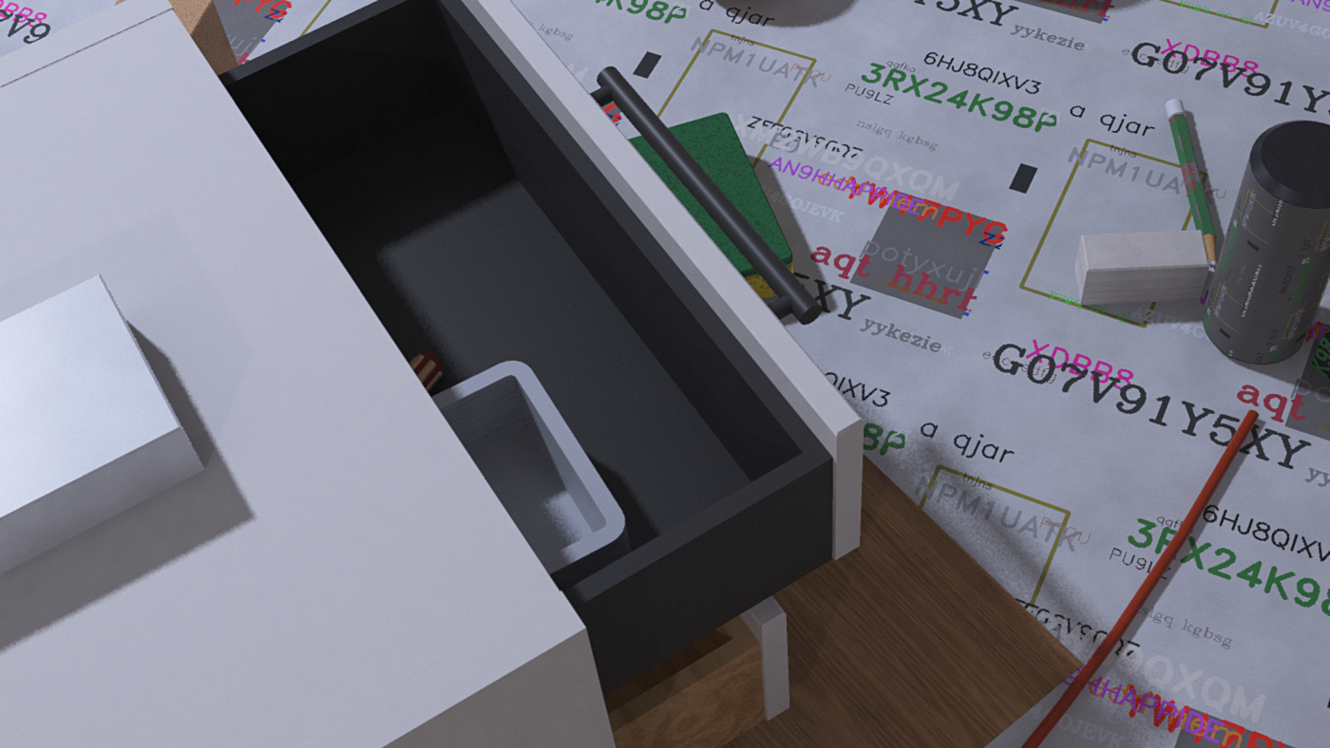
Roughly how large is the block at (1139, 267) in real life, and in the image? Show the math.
True size ≈ 6.7 cm
Edges: (1074, 270), (1208, 264)
Size in the image = √((1208 − 1074)² + (270 − 264)²) = 134 px
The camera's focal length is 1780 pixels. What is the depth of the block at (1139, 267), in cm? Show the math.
Distance from the camera = focal length × true size ÷ size in the image = 1780 × 6.7 ÷ 134 = 89.0 cm
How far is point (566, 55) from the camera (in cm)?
107.3
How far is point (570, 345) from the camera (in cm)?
78.5
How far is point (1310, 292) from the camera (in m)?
0.86
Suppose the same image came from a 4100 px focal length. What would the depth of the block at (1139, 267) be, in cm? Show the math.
Distance from the camera = focal length × true size ÷ size in the image = 4100 × 6.7 ÷ 134 = 205.0 cm
